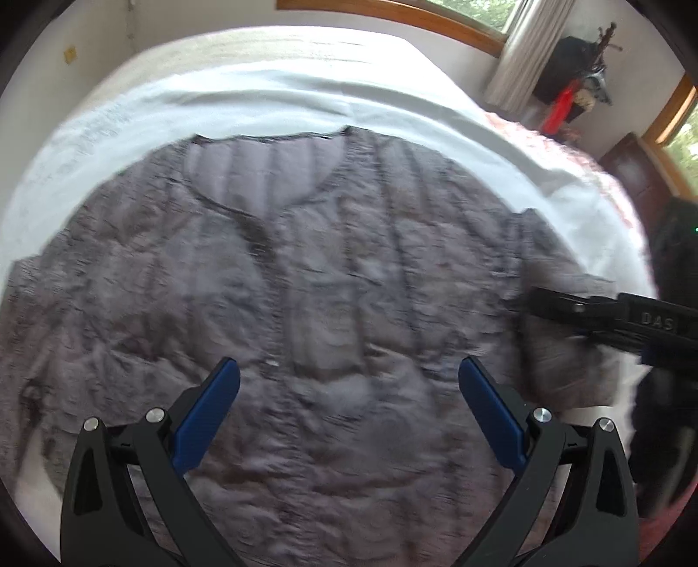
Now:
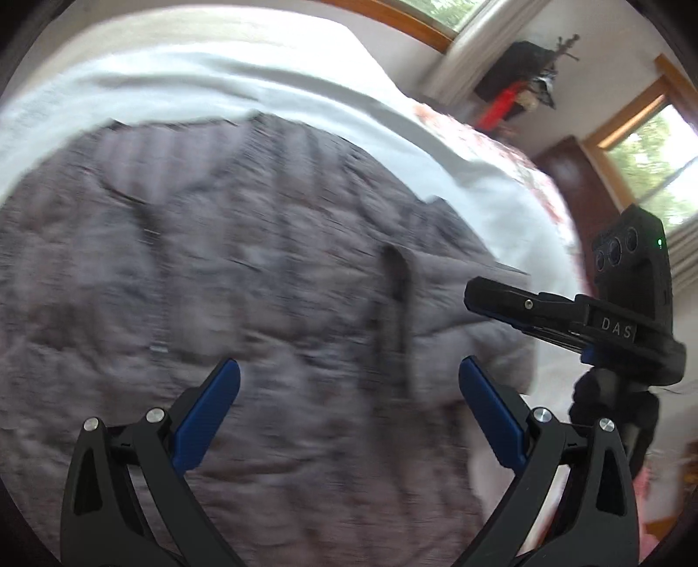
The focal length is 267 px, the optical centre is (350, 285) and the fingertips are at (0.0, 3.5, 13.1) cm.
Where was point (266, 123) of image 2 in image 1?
[361, 137]
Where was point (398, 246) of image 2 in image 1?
[501, 259]
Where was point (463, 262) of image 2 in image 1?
[555, 274]
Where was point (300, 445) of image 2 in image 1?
[419, 458]
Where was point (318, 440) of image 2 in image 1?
[436, 453]
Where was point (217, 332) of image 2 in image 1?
[337, 346]
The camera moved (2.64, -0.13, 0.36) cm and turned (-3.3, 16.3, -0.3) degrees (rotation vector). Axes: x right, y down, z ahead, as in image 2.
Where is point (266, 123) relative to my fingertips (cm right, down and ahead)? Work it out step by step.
In image 1: (361, 137)
Lens distortion: too large to triangulate
Depth ≈ 20.6 cm
Right of the camera ≈ -7.8 cm
Down from the camera ≈ -15.2 cm
Offset = (right, down, depth) - fingertips = (-7.8, -15.2, 20.6) - (0.0, 3.5, 13.1) = (-7.8, -18.7, 7.5) cm
Between the fingers? no
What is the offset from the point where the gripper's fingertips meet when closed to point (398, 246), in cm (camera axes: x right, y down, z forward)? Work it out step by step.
In image 1: (501, 259)
Lens distortion: too large to triangulate
Depth ≈ 19.9 cm
Right of the camera = (x - centre x) × depth / focal length = (398 - 350) × 19.9 / 267 = 3.6 cm
Down from the camera = (y - centre y) × depth / focal length = (246 - 285) × 19.9 / 267 = -2.9 cm
Offset = (right, down, depth) - fingertips = (3.6, -2.9, 19.9) - (0.0, 3.5, 13.1) = (3.6, -6.4, 6.8) cm
Between the fingers? no
